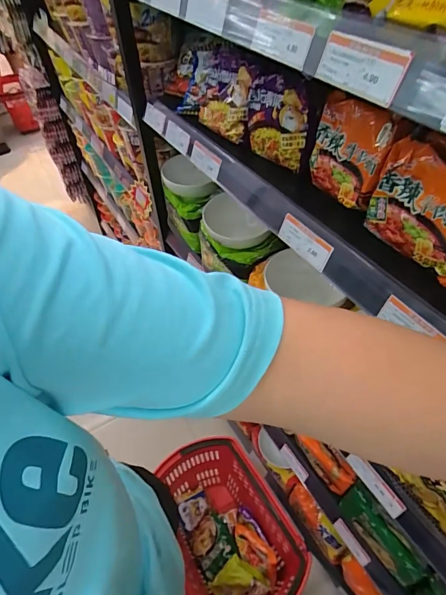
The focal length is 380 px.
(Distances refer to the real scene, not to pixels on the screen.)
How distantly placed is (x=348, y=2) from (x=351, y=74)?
0.062 m

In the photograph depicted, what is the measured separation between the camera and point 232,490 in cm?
129.7

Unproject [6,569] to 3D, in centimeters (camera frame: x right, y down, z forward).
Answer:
(-9.8, 12.3, 17.0)

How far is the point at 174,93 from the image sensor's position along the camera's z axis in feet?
2.878

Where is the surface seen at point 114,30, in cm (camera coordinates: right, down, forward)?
(-25.3, -62.2, 91.4)

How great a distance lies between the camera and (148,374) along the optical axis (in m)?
0.201

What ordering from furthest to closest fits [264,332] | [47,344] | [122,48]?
1. [122,48]
2. [264,332]
3. [47,344]

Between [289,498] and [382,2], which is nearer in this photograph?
[382,2]

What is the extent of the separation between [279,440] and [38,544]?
35.85 inches

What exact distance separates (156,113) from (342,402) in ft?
2.506

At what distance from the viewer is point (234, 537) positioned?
1134 mm

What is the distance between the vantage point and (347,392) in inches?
8.66

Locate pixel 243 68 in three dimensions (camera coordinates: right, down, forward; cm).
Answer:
(3.3, -37.3, 63.8)

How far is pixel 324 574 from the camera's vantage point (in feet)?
3.822

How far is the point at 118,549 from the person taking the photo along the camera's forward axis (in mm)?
288

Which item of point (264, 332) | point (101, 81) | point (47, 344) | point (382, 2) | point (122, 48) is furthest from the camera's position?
point (101, 81)

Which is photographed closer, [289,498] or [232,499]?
[289,498]

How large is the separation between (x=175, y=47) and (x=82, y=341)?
0.870 meters

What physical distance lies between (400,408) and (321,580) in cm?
126.3

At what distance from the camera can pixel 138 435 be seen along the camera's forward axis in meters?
1.092

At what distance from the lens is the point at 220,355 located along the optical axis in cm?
21.1

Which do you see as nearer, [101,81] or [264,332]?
[264,332]

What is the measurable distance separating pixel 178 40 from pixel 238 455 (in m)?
1.068
